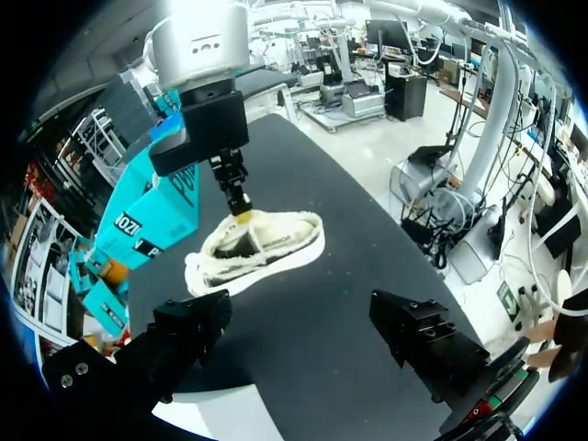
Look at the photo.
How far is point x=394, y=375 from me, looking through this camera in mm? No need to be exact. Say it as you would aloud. one hundred ninety-three millimetres
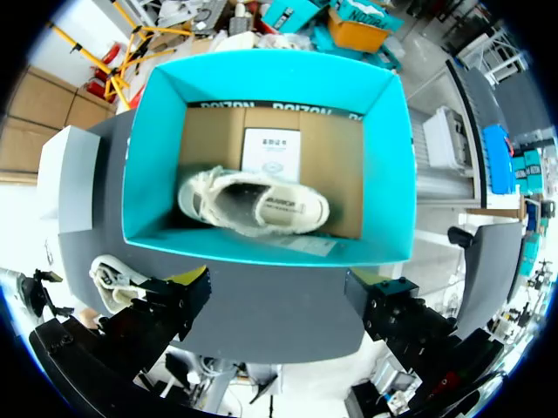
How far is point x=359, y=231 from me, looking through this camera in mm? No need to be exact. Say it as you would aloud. three hundred forty-four millimetres
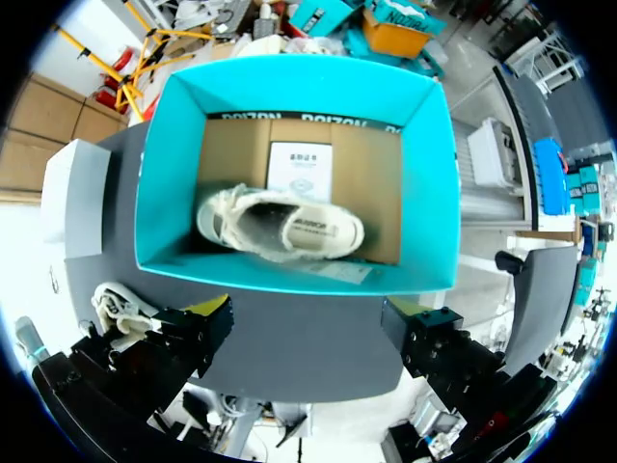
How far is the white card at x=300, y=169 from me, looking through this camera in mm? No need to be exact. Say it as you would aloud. three hundred forty-five millimetres
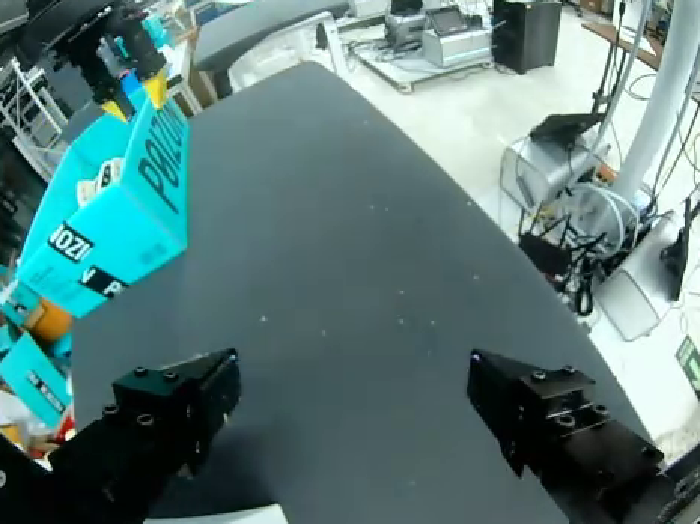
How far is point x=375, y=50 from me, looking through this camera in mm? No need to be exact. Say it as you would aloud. one thousand nine hundred sixty-eight millimetres
